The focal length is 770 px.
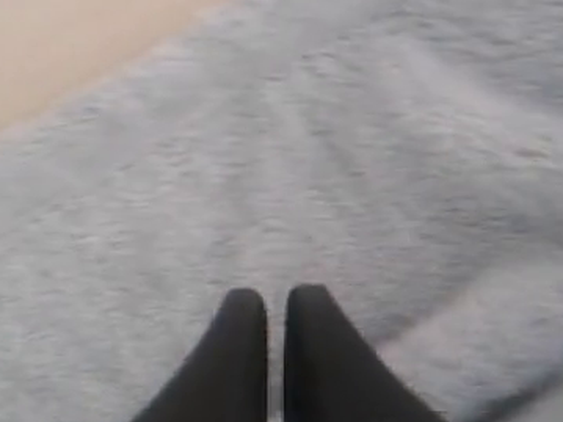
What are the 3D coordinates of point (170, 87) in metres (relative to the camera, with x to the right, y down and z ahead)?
(-0.027, -0.030, 0.184)

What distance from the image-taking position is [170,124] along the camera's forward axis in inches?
7.30

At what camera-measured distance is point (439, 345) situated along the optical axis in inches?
6.71

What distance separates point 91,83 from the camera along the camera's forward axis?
18.9cm

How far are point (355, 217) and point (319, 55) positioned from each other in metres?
0.038

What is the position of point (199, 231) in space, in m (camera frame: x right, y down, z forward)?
(-0.020, 0.005, 0.188)

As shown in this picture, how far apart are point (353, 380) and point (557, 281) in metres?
0.093

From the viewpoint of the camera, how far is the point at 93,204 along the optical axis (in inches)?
7.55

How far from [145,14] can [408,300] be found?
9.1 cm

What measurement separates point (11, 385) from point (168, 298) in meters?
0.049

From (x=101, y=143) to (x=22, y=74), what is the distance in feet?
0.089

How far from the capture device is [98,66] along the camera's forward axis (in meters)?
0.188

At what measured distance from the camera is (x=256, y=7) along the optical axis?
0.571ft

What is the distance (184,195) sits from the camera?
187 mm

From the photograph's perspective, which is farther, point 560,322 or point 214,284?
point 214,284

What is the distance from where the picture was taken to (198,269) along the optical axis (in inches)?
7.48

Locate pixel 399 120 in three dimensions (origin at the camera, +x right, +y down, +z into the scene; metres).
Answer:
(0.027, -0.021, 0.176)

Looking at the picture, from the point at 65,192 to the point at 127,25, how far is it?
4.4cm

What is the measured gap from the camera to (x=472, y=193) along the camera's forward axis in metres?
0.173

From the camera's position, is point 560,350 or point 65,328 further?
point 65,328

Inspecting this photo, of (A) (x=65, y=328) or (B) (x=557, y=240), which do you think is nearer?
(B) (x=557, y=240)
